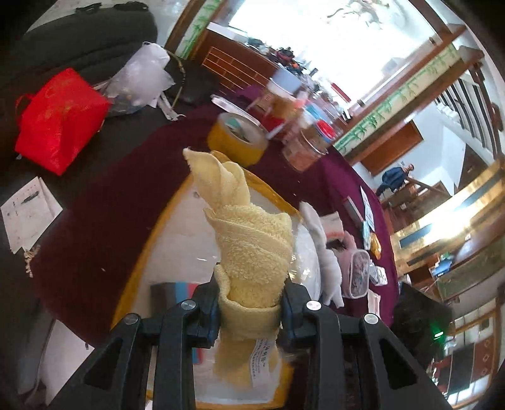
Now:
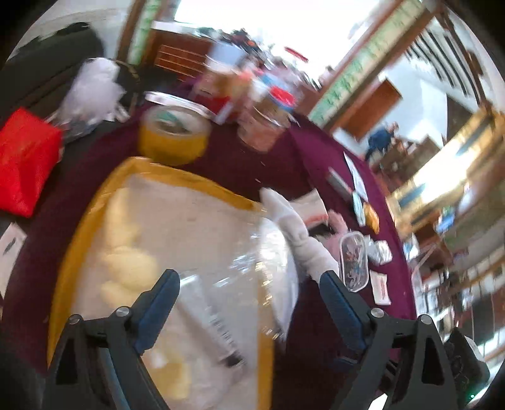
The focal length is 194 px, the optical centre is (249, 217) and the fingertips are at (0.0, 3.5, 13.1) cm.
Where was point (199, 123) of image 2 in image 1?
[257, 136]
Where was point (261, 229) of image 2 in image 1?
[299, 233]
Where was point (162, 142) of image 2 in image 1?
[231, 144]
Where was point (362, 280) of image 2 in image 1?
[363, 290]
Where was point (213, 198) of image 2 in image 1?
[268, 201]
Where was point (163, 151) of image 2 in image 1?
[230, 152]
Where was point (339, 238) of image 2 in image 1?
[351, 251]
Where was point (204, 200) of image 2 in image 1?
[260, 200]
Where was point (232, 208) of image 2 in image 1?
[280, 212]
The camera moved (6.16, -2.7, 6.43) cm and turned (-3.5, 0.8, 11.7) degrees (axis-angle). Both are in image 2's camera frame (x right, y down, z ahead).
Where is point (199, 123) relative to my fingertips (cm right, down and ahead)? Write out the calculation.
Match in image 1: (257, 136)
Lens distortion: too large to triangulate
Depth: about 27.6 cm
Right of the camera: about -8.0 cm
Down from the camera: about -14.9 cm
Offset = (right, down, depth) - fingertips = (-8.0, -14.9, 27.6) - (0.0, 3.5, 13.1) = (-8.0, -18.4, 14.5) cm
Between the fingers? no
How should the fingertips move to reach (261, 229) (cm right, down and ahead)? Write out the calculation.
Match in image 1: (299, 233)
Lens distortion: small
Corrected for the turn = (299, 233) rotated by (3.5, -0.8, -11.7) degrees = (297, 211)
Shift in x = 297 - 261 = 36 px
Pixels from centre = 297 - 249 = 48 px
Depth = (focal length * move right - pixels from centre * move ahead) / shift = (194 * 6.16 - 48 * 6.43) / 36 = (1195.04 - 308.64) / 36 = 886.4 / 36 = 24.6 cm
Right of the camera = (x - centre x) * depth / focal length = (261 - 249) * 24.6 / 194 = 1.5 cm
Down from the camera = (y - centre y) * depth / focal length = (229 - 217) * 24.6 / 194 = 1.5 cm
Offset = (right, down, depth) - fingertips = (1.5, 1.5, 24.6) - (0.0, 3.5, 13.1) = (1.5, -2.0, 11.5) cm
Between the fingers? no
